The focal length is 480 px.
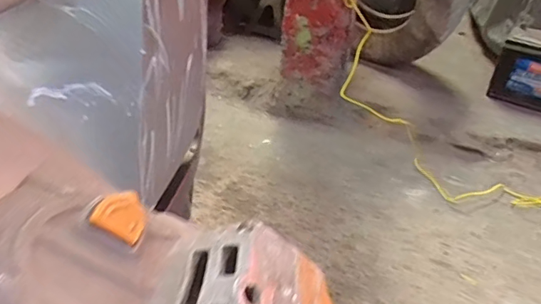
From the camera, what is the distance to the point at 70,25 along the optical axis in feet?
0.976

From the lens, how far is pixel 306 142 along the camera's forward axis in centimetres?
146.2

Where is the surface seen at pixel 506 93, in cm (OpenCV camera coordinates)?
(74.1, -18.0, 154.2)

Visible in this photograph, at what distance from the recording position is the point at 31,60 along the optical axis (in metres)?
0.287

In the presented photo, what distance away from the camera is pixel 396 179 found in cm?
135.3

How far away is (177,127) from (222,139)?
1.070m

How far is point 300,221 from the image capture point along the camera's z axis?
1.232m

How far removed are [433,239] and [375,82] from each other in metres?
0.636

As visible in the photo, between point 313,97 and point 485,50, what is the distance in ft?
2.570

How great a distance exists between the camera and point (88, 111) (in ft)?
1.051

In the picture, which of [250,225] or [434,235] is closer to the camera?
[250,225]

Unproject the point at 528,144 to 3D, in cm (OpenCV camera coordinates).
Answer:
(73.9, -1.8, 139.5)

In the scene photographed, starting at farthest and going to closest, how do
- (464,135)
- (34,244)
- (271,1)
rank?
(271,1)
(464,135)
(34,244)

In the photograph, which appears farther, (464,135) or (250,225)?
(464,135)

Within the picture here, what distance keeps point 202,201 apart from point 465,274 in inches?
26.41

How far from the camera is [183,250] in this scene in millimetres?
178

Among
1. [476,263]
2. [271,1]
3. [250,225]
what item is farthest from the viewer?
[271,1]

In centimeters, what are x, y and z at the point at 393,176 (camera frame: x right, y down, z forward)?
(34.8, 7.3, 136.3)

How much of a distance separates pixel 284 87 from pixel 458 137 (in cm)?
54.5

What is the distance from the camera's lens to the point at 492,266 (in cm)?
111.2

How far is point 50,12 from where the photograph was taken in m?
0.287

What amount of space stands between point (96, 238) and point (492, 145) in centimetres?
144.8

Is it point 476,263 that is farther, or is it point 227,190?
point 227,190
